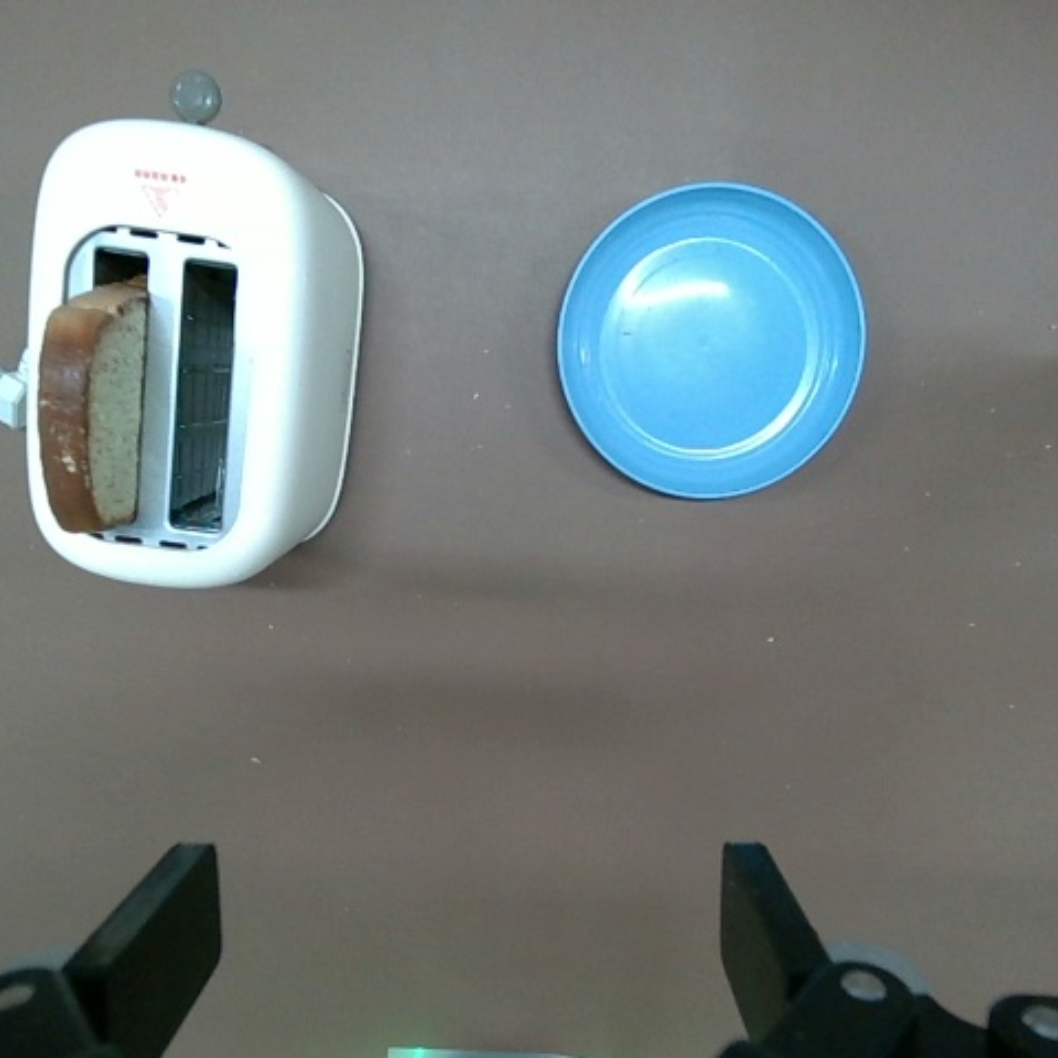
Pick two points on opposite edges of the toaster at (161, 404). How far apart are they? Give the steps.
True span ≈ 21.5 cm
Edges: (136, 580), (201, 126)
Span in pixels = √((201 − 136)² + (580 − 126)²) = 459 px
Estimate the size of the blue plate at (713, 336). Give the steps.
True span ≈ 19.8 cm
Edges: (711, 184), (711, 497)
Span in pixels = 497 − 184 = 313 px
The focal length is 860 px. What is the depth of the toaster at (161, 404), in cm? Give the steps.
Distance = focal length × true span ÷ span in pixels = 860 × 21.5 ÷ 459 = 40.3 cm
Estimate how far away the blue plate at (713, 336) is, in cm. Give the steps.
Distance = focal length × true span ÷ span in pixels = 860 × 19.8 ÷ 313 = 54.4 cm
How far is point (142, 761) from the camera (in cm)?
61.1
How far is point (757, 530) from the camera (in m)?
0.60
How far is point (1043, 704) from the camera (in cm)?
63.1
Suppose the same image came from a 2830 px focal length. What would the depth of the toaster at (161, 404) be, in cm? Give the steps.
Distance = focal length × true span ÷ span in pixels = 2830 × 21.5 ÷ 459 = 132.6 cm
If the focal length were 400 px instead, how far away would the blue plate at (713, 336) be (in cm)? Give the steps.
Distance = focal length × true span ÷ span in pixels = 400 × 19.8 ÷ 313 = 25.3 cm
